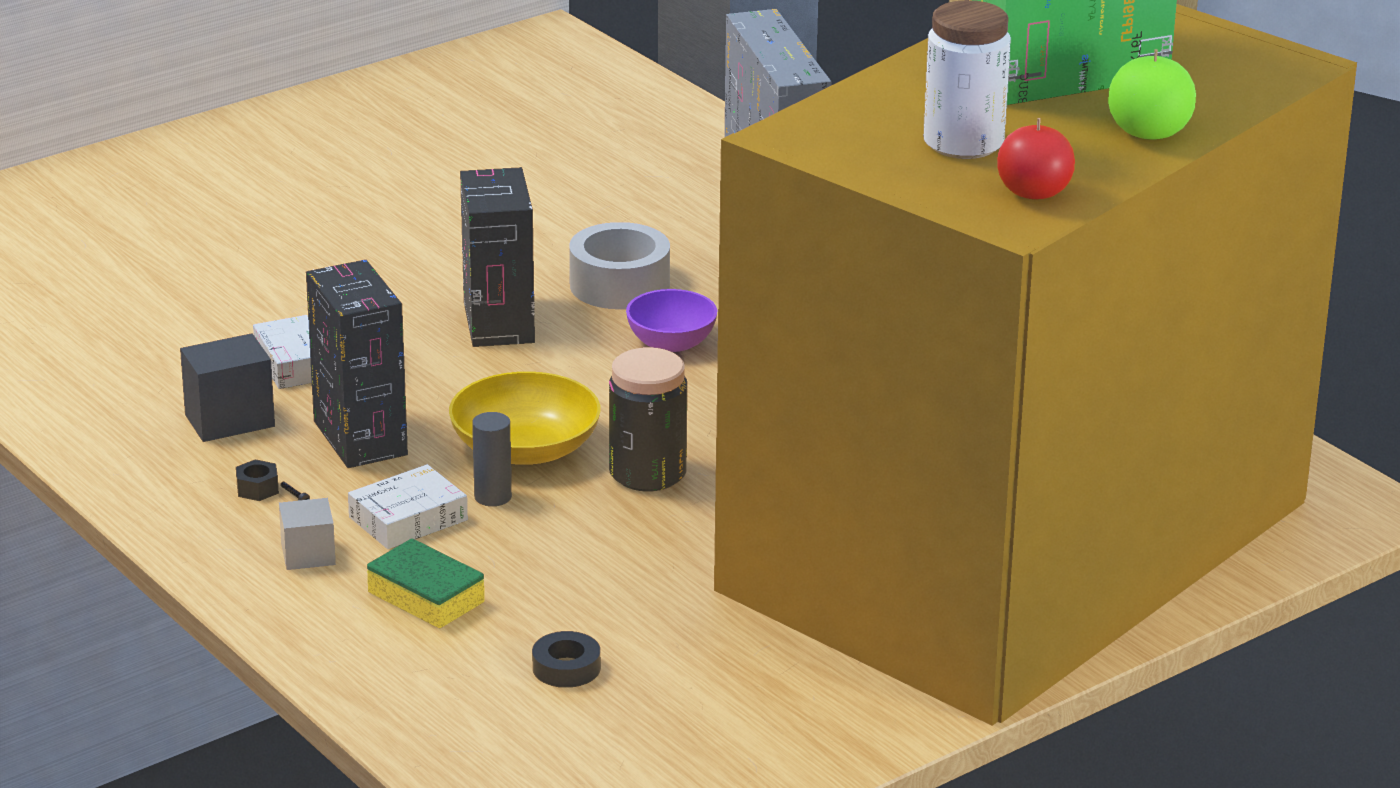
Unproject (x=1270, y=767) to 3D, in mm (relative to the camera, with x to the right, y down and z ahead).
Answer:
(730, 478, 4344)

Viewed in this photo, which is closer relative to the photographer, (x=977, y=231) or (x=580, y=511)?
(x=977, y=231)

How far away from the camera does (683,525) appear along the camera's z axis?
3185 millimetres

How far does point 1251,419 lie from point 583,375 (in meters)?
0.71

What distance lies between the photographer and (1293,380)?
312.4cm

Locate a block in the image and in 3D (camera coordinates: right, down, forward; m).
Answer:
(307, 533), at (-0.358, 0.127, 3.096)

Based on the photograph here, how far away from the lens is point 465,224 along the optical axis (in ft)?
11.34

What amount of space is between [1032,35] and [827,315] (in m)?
0.30

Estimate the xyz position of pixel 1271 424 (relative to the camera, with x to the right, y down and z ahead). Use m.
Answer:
(0.525, 0.028, 3.120)

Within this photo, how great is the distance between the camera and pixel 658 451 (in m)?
3.21

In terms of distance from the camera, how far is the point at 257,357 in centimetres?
329.9

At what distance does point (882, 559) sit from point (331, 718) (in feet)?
1.62

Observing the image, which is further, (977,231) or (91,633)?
(91,633)

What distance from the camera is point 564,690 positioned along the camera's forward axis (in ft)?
9.68

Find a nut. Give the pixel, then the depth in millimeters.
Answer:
(257, 480), 3207 millimeters

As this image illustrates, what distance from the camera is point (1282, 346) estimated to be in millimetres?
3082

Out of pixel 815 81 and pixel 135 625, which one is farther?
pixel 135 625

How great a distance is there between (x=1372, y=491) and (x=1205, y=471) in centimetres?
27.8

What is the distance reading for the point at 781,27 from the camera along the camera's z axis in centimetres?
351.7
